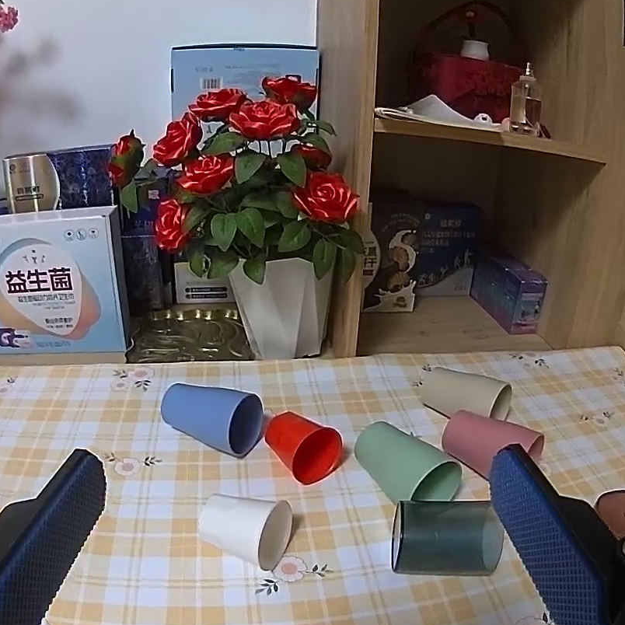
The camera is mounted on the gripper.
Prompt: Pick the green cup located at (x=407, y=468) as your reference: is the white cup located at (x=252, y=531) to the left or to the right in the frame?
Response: Left.

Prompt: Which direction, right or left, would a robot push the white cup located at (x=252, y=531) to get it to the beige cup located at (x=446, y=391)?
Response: Right.

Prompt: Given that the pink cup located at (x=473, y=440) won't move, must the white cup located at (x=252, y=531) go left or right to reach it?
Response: Right.

